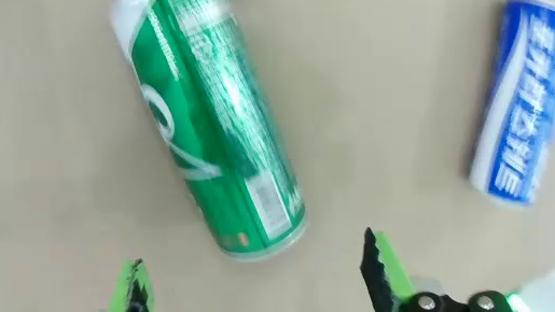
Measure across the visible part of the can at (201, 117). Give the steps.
True size ≈ 4.7 cm
Opposite edges: (161, 133), (262, 93)
Apparent size = √((262 - 161)² + (133 - 93)²) = 109 px
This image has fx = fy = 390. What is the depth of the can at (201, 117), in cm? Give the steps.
Depth = focal length · true size / apparent size = 390 · 4.7 / 109 = 16.8 cm
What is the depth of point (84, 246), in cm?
22.6
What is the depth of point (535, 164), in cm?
20.2
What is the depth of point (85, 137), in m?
0.205
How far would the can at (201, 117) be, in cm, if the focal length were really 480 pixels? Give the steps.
Depth = focal length · true size / apparent size = 480 · 4.7 / 109 = 20.7 cm
